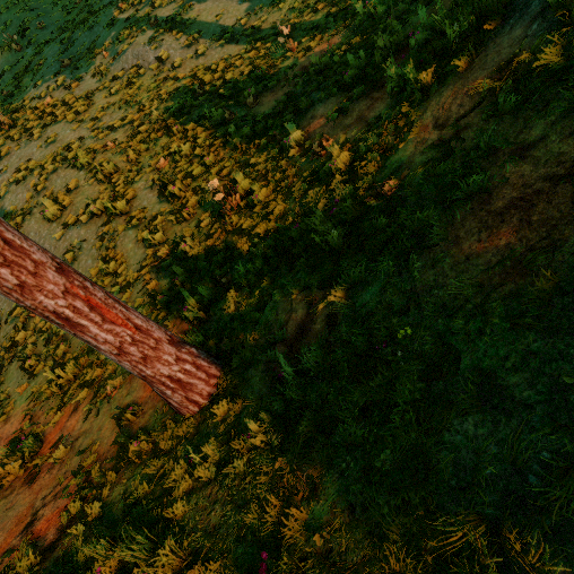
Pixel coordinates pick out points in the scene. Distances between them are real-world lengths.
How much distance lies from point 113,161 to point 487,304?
1198 centimetres

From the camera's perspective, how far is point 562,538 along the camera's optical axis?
146cm

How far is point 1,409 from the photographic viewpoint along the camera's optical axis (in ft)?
27.0

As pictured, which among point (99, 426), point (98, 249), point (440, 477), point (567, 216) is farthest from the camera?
point (98, 249)

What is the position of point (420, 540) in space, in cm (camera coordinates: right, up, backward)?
(78, -147, -193)

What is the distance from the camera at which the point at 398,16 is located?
25.5 feet

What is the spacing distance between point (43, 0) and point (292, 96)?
21.4 m

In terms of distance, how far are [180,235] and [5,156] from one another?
398 inches

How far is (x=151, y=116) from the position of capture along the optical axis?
12224mm

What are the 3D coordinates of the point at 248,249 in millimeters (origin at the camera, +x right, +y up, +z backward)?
(-672, 658, -6692)

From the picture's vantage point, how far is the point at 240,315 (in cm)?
549

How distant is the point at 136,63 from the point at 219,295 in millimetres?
13038

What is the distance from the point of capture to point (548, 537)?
149cm

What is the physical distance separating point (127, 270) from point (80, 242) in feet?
7.70

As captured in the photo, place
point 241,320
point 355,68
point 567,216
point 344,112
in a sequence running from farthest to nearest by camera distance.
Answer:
point 355,68
point 344,112
point 241,320
point 567,216

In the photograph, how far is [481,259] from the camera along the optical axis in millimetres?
2606

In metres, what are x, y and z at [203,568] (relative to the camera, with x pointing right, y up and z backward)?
(-0.69, -2.36, -2.91)

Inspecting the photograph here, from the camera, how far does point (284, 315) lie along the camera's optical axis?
463cm

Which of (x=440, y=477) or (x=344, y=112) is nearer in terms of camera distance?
(x=440, y=477)

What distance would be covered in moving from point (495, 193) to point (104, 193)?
1041 cm

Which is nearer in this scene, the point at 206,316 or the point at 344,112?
the point at 206,316

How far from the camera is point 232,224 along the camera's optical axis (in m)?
7.73

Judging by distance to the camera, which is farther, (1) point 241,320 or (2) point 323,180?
(2) point 323,180
